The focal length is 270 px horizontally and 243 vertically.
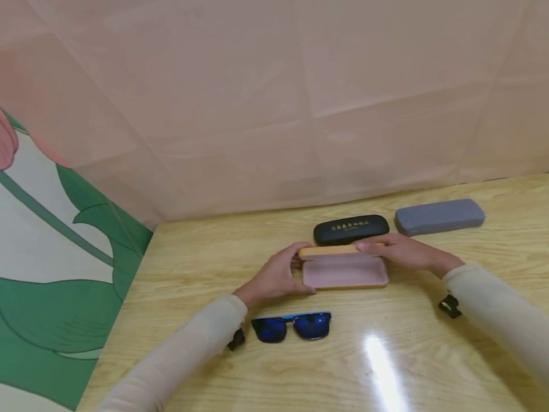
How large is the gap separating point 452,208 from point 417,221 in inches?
3.24

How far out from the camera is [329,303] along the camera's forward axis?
50.3cm

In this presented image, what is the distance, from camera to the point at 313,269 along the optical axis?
0.558m

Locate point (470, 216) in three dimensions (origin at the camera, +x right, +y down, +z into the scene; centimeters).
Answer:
(38.9, 2.4, 53.5)

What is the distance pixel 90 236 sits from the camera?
0.555m

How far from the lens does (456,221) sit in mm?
535

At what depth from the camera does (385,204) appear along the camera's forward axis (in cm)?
64.7

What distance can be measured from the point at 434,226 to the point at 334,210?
0.219 m

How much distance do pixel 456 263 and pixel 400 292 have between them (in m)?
0.122

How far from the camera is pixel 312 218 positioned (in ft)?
2.197

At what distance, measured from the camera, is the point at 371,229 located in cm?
56.9

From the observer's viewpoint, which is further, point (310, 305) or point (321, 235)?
point (321, 235)

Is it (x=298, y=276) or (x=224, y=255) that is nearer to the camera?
(x=298, y=276)

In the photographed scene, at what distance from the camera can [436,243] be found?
21.49 inches

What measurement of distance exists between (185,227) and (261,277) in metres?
0.354

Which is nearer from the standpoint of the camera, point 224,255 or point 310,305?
point 310,305

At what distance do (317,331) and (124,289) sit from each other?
1.447 ft

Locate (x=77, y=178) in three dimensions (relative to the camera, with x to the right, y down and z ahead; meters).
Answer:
(-0.410, -0.063, 0.568)

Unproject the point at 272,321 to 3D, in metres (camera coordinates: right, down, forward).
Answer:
(-0.004, 0.230, 0.487)

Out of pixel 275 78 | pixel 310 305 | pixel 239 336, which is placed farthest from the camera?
pixel 310 305

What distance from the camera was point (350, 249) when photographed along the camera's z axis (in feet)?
1.595

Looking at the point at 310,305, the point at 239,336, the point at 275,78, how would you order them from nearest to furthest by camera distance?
the point at 275,78
the point at 239,336
the point at 310,305

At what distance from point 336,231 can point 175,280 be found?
15.12 inches
